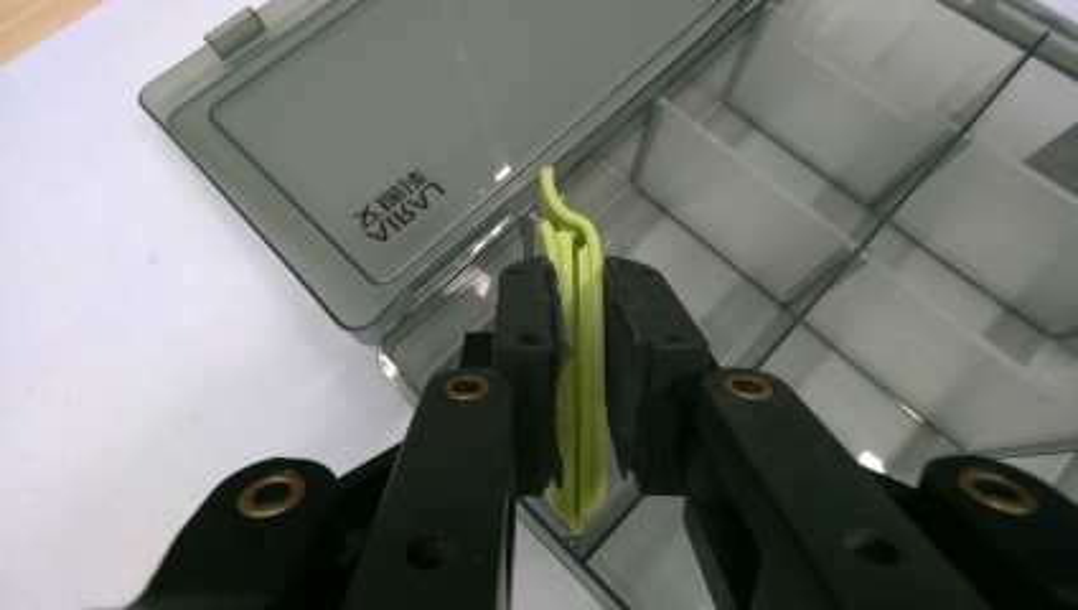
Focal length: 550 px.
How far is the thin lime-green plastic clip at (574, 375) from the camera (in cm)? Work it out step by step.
Physical size ≈ 5.1 cm
Opposite edges: (569, 209), (579, 531)
Size in pixels = √((579 − 569)² + (531 − 209)²) = 322 px
Depth = focal length × physical size / size in pixels = 550 × 5.1 / 322 = 8.7 cm
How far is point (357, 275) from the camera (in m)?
0.16
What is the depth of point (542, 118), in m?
0.19
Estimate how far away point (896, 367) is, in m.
0.15
